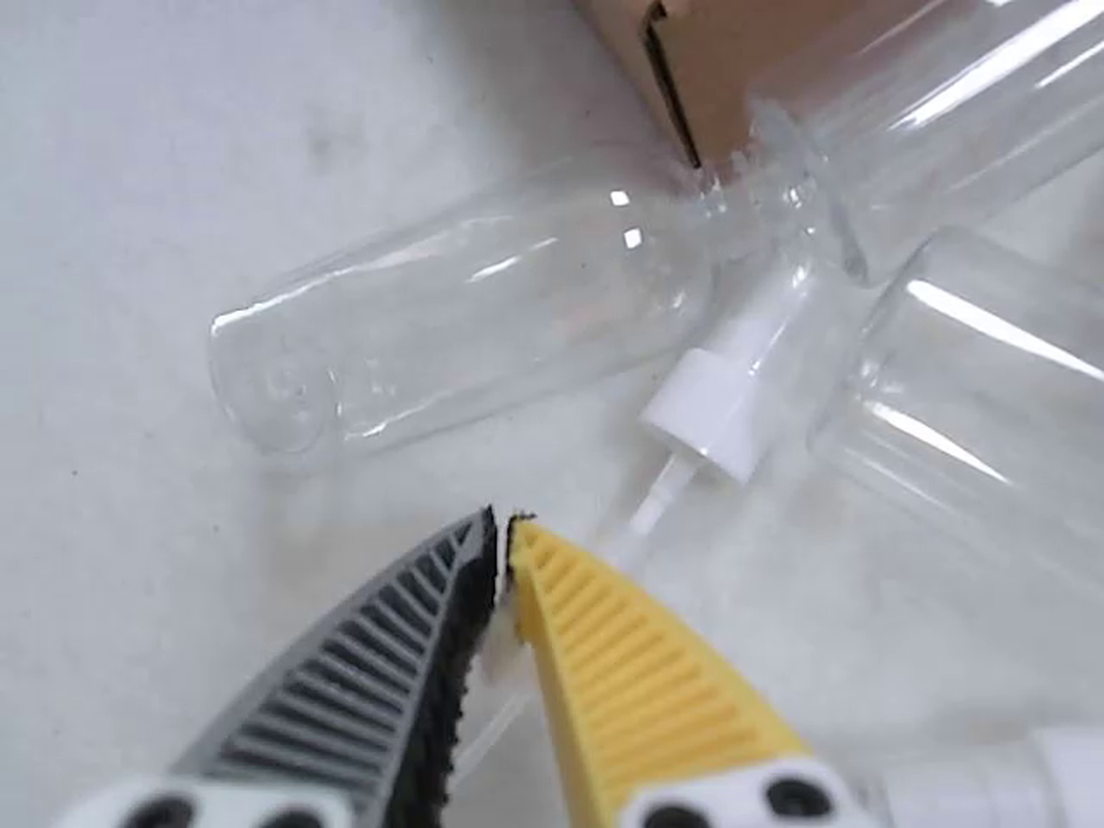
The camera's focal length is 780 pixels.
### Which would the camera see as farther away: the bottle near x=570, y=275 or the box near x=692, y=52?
the bottle

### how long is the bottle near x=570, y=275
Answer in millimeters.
124 mm

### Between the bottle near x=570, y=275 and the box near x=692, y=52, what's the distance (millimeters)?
51 mm

